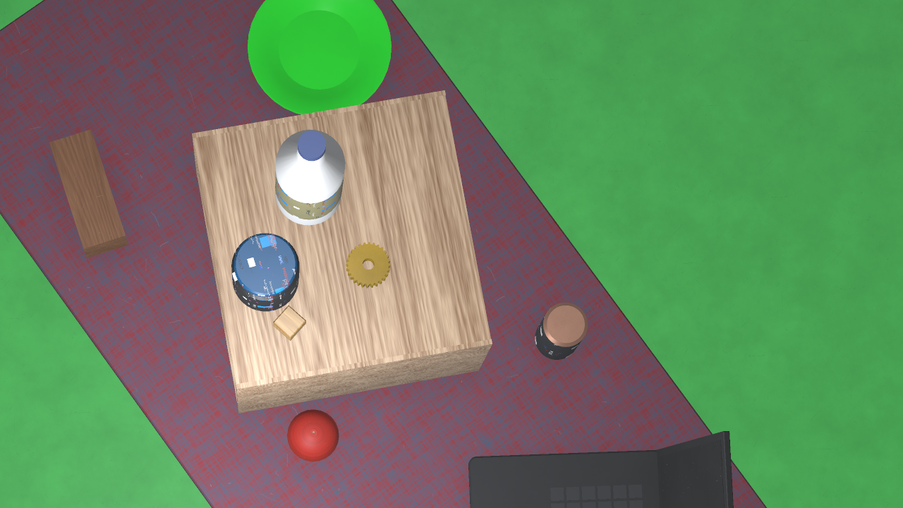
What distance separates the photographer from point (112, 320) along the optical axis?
4.173m

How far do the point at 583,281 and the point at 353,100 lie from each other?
0.358 metres

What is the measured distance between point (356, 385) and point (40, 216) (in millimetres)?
445

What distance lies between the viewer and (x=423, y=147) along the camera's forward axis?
396.4cm

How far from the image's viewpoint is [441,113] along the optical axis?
156.35 inches

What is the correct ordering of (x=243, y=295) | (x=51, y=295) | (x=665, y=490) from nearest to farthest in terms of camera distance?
1. (x=243, y=295)
2. (x=665, y=490)
3. (x=51, y=295)

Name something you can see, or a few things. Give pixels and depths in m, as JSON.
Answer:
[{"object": "block", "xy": [88, 193], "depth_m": 4.121}]

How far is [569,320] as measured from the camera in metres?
4.067

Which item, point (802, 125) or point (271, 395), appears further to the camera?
point (802, 125)

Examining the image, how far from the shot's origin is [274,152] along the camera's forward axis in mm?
3954

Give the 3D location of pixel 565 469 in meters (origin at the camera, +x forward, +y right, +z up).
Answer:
(4.163, 0.138, -0.261)

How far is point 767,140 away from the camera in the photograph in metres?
4.985

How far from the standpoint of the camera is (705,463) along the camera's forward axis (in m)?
4.025

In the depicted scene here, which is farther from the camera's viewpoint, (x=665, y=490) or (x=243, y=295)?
(x=665, y=490)

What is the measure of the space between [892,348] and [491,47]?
2.367ft

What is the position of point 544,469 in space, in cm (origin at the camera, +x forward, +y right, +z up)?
(416.1, 11.3, -26.0)

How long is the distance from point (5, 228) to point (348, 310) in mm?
1109

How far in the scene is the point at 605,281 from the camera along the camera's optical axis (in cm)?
494.1
